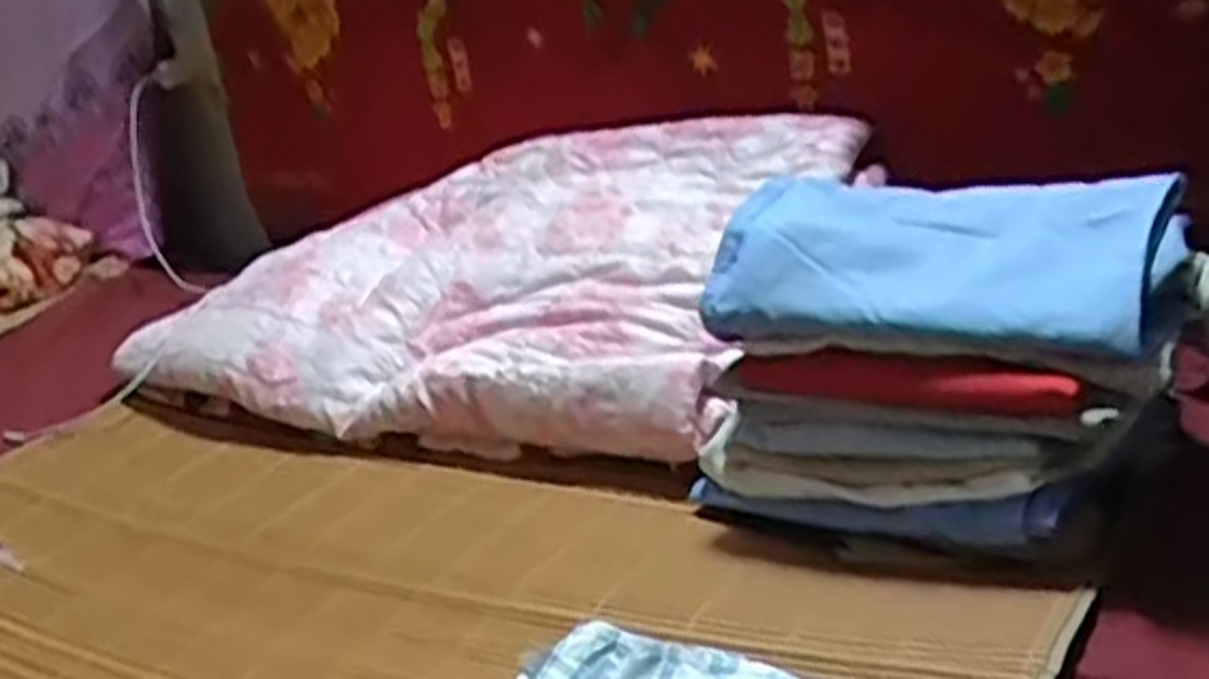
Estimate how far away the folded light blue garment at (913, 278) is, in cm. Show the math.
Edges: (711, 272), (1181, 265)
Real span: about 31.9 cm
Span in the image = sqrt((1181 - 711)^2 + (272 - 265)^2) = 470 px
Focal length: about 1240 px
Depth = focal length * real span / span in the image = 1240 * 31.9 / 470 = 84.2 cm
